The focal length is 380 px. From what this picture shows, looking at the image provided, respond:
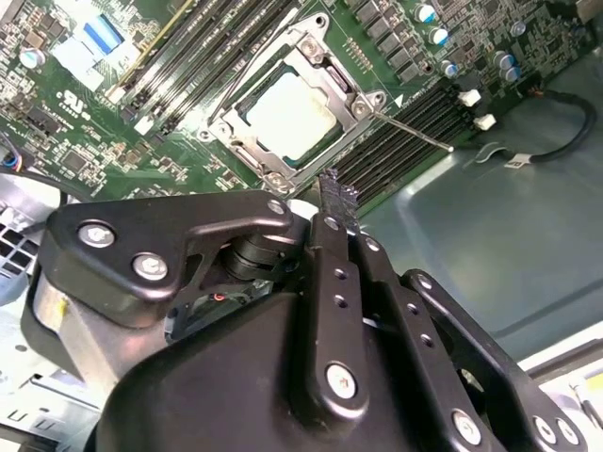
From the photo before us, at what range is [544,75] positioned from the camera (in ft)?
0.734

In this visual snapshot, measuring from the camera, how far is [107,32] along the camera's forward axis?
7.59 inches

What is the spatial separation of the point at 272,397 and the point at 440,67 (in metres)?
0.215

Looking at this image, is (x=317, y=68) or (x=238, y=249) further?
(x=317, y=68)

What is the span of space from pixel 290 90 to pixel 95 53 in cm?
10.6

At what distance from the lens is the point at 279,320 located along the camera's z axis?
78 millimetres

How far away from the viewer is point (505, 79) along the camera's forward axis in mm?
219

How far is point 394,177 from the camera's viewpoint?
25.5 centimetres

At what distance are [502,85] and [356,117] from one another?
0.092 m

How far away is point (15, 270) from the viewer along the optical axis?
252mm

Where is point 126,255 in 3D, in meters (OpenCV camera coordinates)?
(-0.033, 0.006, 0.070)

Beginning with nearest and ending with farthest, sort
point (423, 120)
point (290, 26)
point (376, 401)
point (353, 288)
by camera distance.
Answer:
point (376, 401)
point (353, 288)
point (290, 26)
point (423, 120)

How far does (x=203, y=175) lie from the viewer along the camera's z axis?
9.76 inches

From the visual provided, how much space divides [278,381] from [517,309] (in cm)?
13.7

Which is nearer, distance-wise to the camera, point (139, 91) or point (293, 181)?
point (139, 91)

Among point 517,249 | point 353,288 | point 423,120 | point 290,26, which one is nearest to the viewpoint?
point 353,288

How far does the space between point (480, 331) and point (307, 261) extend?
5.3 cm

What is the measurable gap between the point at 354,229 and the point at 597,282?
0.101 m

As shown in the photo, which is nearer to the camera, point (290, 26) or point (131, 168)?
point (290, 26)

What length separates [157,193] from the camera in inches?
9.97

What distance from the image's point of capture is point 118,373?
0.062 metres

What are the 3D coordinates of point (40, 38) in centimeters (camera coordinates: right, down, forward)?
(-13.5, -9.7, 19.3)

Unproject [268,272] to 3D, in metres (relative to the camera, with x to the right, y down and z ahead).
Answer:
(-0.009, 0.014, 0.111)
